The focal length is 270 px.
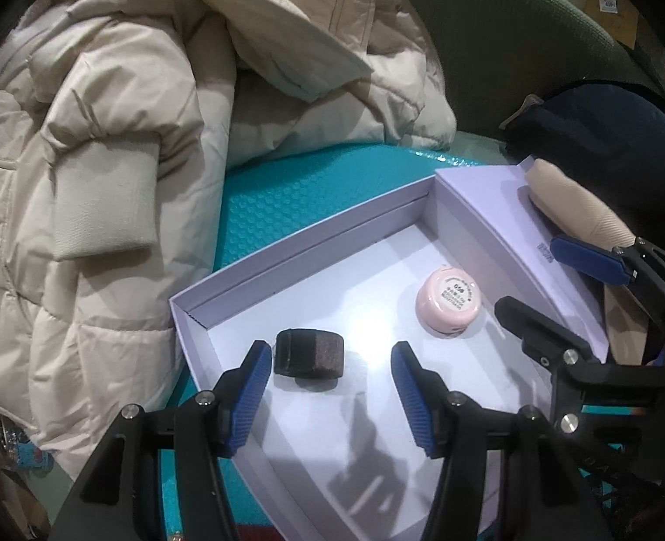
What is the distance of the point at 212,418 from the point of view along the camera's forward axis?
66mm

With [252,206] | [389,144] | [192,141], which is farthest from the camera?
[389,144]

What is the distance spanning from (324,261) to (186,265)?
0.348 feet

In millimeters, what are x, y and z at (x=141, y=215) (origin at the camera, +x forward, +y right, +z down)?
(114, -102, -30)

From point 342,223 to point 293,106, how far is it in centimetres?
11.7

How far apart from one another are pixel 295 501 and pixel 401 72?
15.96 inches

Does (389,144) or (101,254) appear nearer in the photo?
(101,254)

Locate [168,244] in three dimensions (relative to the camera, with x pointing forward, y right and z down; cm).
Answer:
(14.0, -9.9, -1.6)

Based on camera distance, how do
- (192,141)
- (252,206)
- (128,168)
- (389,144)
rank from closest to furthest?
(128,168) < (192,141) < (252,206) < (389,144)

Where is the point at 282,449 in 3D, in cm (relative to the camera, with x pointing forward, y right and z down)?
(15.4, -3.5, 12.4)

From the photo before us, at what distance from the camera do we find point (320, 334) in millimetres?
157

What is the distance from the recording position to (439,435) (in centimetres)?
6.5

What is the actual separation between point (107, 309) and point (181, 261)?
0.059m

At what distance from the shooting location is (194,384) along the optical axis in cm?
17.9

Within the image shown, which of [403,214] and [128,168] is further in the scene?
[403,214]

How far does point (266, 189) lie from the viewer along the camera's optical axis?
0.227 meters

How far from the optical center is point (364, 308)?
20.7 centimetres

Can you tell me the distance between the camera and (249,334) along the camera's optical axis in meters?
0.196

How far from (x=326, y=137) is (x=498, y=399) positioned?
0.271 metres

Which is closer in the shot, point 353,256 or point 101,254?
point 101,254

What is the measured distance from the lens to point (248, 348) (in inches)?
7.50

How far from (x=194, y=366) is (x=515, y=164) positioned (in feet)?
1.555

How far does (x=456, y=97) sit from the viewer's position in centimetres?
32.9
